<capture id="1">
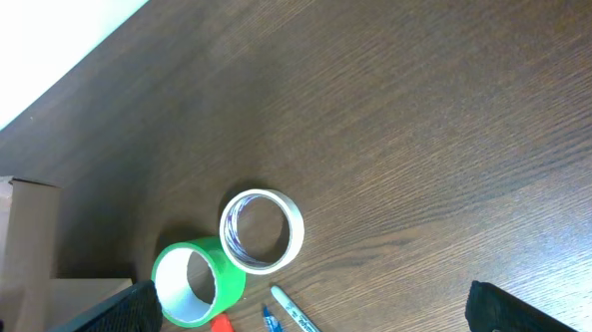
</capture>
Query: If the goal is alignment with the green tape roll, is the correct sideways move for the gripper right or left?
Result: left
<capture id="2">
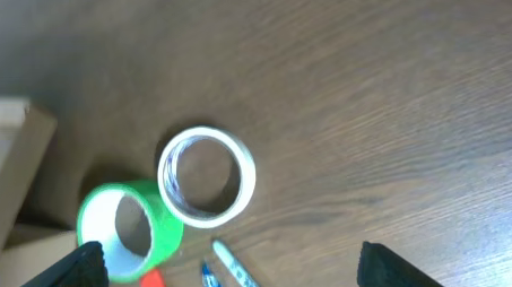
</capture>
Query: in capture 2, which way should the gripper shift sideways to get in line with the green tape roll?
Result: left
